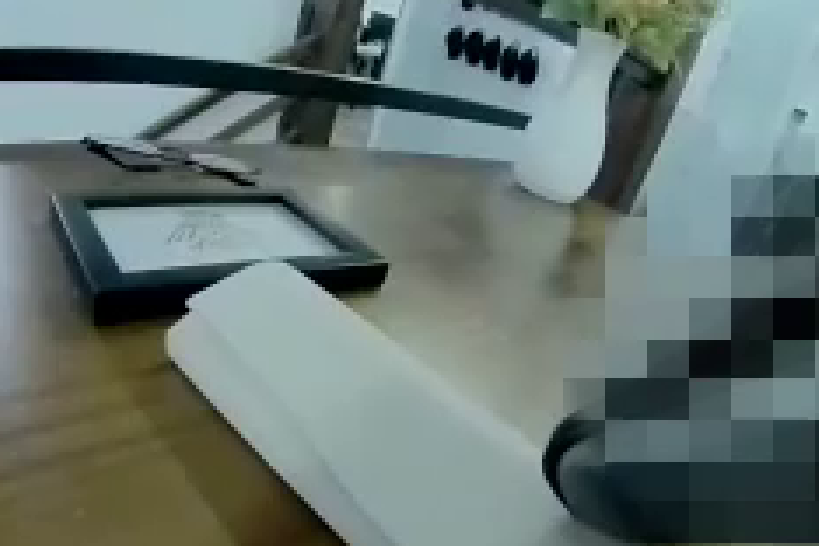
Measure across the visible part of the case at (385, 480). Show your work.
True size ≈ 5.4 cm
Edges: (343, 538), (454, 390)
Size in the image = sqrt((454 - 343)^2 + (538 - 390)^2) = 185 px
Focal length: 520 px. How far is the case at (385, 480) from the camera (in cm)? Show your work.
Depth = focal length * true size / size in the image = 520 * 5.4 / 185 = 15.2 cm
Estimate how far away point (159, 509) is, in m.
0.131
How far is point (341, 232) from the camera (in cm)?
29.2
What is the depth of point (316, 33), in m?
2.066
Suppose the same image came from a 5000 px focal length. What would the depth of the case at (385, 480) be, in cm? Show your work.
Depth = focal length * true size / size in the image = 5000 * 5.4 / 185 = 145.9 cm
